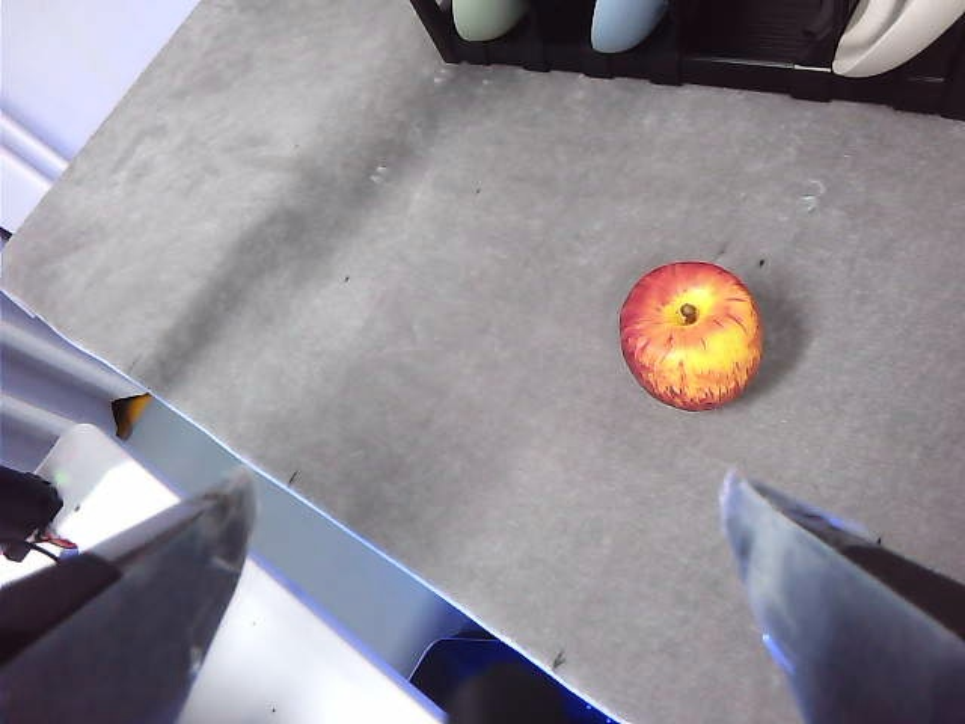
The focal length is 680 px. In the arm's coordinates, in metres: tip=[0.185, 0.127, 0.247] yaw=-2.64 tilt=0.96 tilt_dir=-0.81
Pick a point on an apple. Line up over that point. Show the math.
Apple: at (691, 335)
Where the gripper would land: (665, 659)
Gap right in the picture ≈ 0.038 m
Gap up in the picture ≈ 0.132 m
Picture right, in the arm's axes = (cos(yaw), sin(yaw)) = (cos(-2.64), sin(-2.64)) = (-0.877, -0.481)
Picture up, in the arm's axes = (-sin(yaw), cos(yaw)) = (0.481, -0.877)
Move = gap right * picture right + gap up * picture up = 0.038 * (-0.877, -0.481) + 0.132 * (0.481, -0.877) = (0.030, -0.134) m
Target = tip + move = (0.185, 0.127) + (0.030, -0.134) = (0.215, -0.007) m
Distance to move = sqrt(0.030^2 + (-0.134)^2) = 0.137 m
Lined up already (within 0.02 m)? 0.137 >= 0.02, so no
